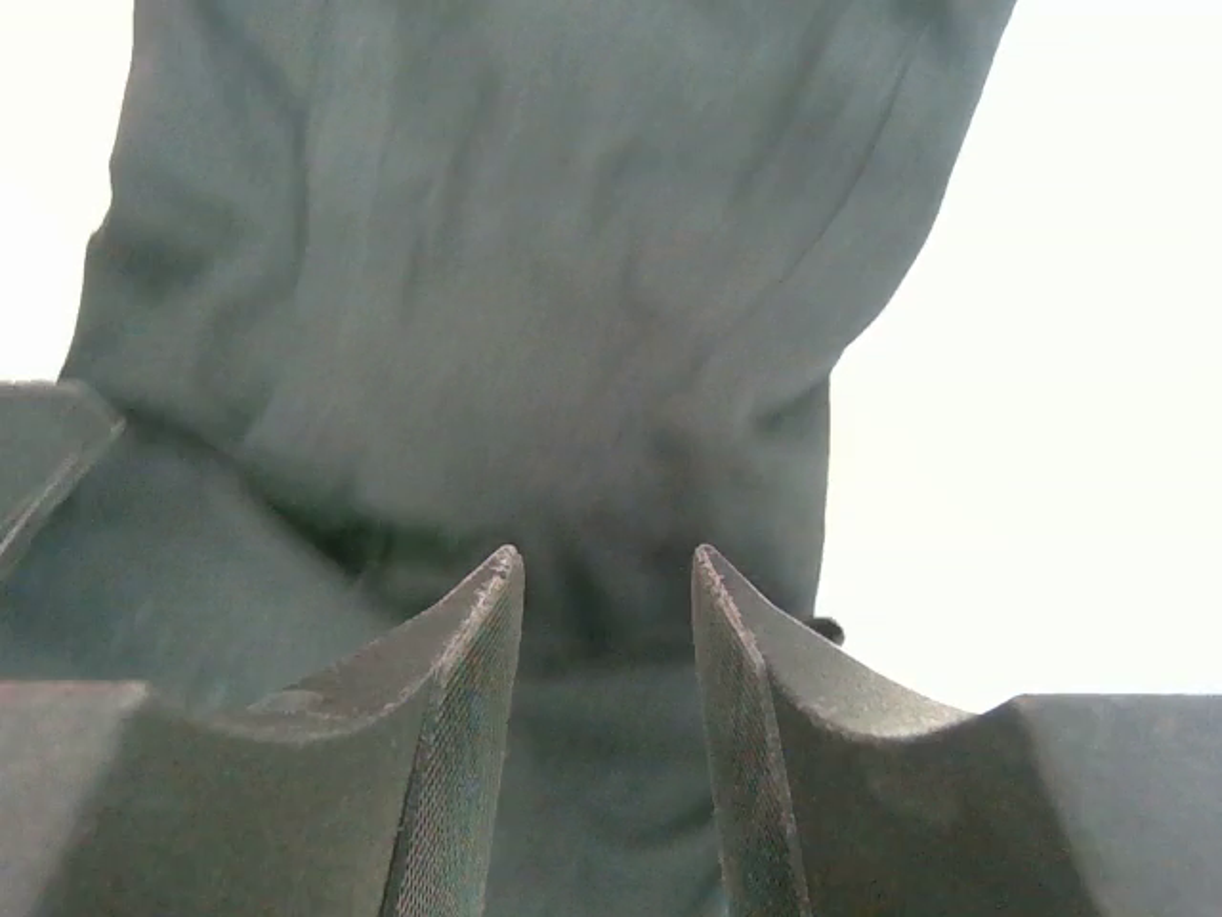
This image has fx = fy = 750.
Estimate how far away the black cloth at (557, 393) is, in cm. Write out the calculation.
Actual span: about 25.5 cm
Edges: (91, 239), (825, 482)
Span in pixels = sqrt((825 - 91)^2 + (482 - 239)^2) = 773 px
Depth = focal length * actual span / span in pixels = 750 * 25.5 / 773 = 24.7 cm
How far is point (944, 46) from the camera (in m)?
0.226
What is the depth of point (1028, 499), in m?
0.221
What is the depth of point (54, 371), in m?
0.247
